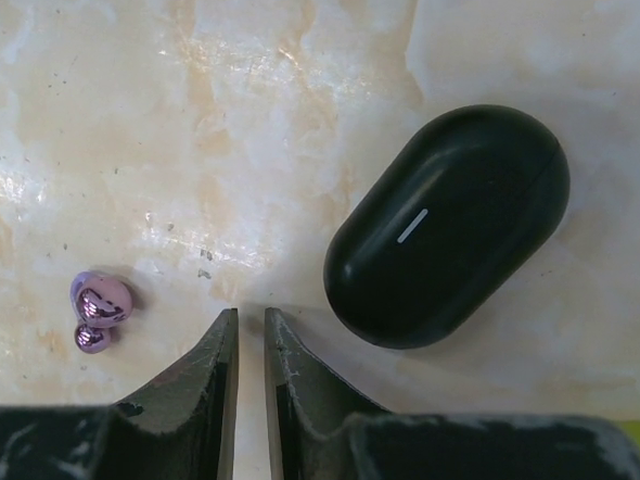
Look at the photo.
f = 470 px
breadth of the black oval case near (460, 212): 38 millimeters
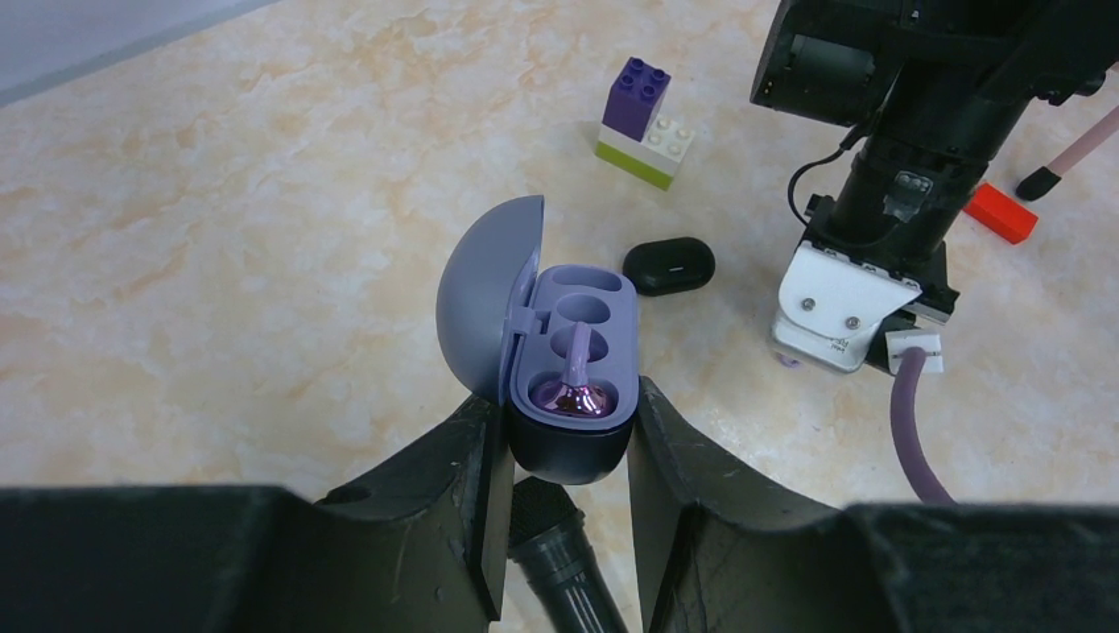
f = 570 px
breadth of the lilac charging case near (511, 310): 59 millimeters
